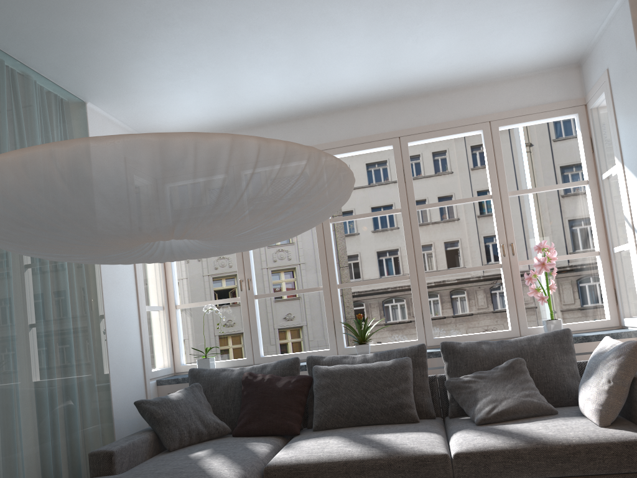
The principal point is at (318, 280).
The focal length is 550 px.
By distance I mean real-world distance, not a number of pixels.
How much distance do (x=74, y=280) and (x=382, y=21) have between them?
7.93 ft

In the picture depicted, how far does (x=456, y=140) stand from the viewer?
56.8m

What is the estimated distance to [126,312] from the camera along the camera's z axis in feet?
13.0

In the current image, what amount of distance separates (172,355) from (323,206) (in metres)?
2.98

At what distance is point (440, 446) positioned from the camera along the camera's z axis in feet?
9.14

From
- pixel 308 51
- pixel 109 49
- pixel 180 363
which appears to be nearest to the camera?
pixel 109 49

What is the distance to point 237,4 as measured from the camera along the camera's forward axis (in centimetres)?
286

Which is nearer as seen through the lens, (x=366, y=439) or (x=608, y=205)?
(x=366, y=439)

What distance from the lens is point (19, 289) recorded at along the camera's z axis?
2.92 meters

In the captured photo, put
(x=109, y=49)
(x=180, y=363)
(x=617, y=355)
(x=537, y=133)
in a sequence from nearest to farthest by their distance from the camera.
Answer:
(x=617, y=355), (x=109, y=49), (x=180, y=363), (x=537, y=133)

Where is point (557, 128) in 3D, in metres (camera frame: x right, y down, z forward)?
(21.83, -13.89, 50.33)

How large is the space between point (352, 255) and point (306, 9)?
58.4 m

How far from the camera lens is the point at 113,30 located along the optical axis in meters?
2.96

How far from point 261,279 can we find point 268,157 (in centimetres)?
6189

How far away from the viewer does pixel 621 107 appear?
3.46 meters

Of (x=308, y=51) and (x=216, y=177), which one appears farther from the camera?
(x=308, y=51)

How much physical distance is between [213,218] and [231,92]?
2464 mm

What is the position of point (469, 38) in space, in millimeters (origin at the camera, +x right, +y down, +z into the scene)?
(962, -1544, 3510)

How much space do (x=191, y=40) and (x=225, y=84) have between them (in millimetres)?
618

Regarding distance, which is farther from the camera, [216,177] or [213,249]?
[213,249]

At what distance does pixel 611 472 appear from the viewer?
2.53 meters

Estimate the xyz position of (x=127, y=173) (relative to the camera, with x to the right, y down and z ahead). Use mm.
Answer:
(-504, -281, 1455)

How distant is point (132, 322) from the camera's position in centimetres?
401
